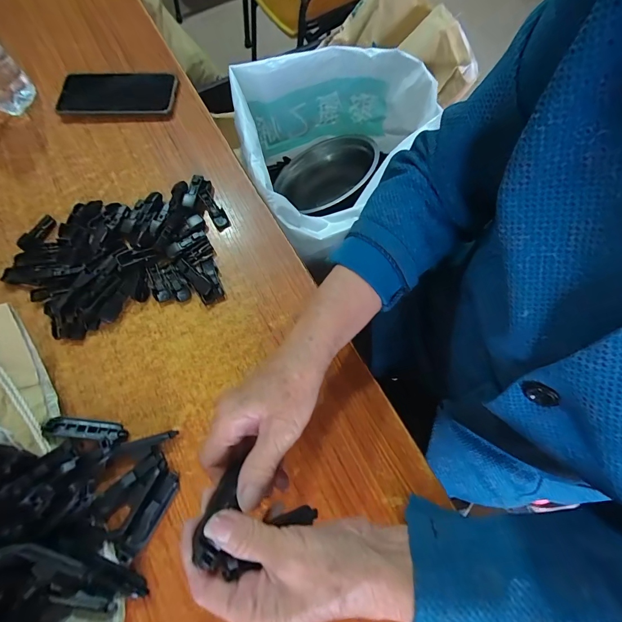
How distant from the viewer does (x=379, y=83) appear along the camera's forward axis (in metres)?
0.53

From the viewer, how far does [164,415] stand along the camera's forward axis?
0.34 m

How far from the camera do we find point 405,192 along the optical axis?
0.983ft

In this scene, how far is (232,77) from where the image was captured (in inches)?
19.17

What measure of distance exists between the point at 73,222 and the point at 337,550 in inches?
17.47

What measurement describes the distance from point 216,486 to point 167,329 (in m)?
0.19

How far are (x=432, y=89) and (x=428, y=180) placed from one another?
0.28m

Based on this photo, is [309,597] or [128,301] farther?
[128,301]

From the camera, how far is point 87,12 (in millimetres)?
537

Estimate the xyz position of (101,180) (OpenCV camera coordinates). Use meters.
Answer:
(-0.278, -0.173, 0.445)

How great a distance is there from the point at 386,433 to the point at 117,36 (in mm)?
700

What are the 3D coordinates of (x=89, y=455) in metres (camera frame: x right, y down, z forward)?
(-0.211, 0.138, 0.320)

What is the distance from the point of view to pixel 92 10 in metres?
0.54

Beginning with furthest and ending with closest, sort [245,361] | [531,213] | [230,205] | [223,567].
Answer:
1. [230,205]
2. [245,361]
3. [223,567]
4. [531,213]

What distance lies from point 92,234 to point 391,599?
448 millimetres

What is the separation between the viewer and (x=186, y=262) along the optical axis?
14.87 inches

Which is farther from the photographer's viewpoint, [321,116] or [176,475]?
[321,116]

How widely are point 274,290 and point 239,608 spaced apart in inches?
10.74

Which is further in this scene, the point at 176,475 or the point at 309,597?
the point at 176,475

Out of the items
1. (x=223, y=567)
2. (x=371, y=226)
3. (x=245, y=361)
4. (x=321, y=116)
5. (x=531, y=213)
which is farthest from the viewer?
(x=321, y=116)

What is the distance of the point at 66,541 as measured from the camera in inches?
11.27

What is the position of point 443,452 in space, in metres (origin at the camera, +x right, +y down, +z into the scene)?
(0.155, 0.166, 0.394)

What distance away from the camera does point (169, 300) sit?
38.6 cm
